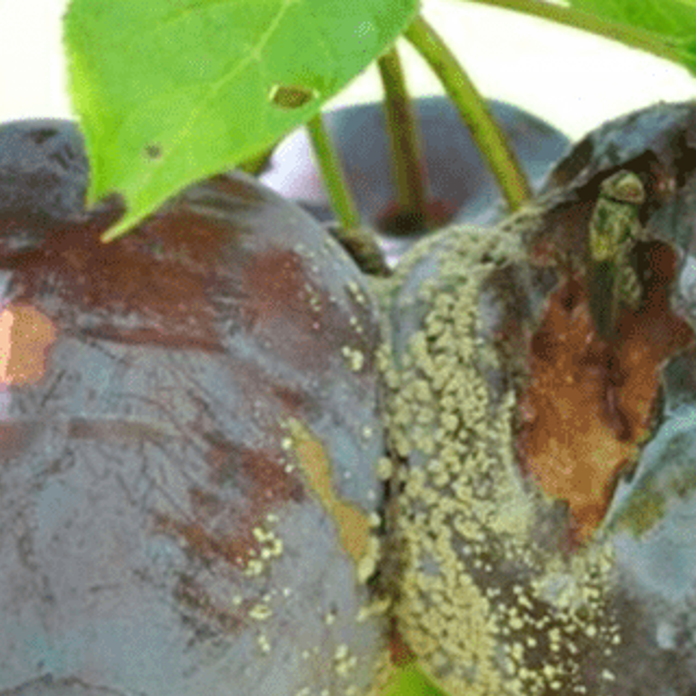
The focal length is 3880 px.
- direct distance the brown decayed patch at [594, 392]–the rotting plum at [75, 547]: 3.3 cm
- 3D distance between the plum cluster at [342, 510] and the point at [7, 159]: 2.8 cm
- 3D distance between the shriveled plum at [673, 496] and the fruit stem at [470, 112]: 3.4 cm
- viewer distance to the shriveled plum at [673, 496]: 22.5 cm
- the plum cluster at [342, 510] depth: 22.8 cm
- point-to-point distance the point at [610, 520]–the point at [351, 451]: 1.6 cm
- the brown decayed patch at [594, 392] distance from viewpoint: 22.9 cm
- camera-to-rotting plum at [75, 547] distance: 21.7 cm
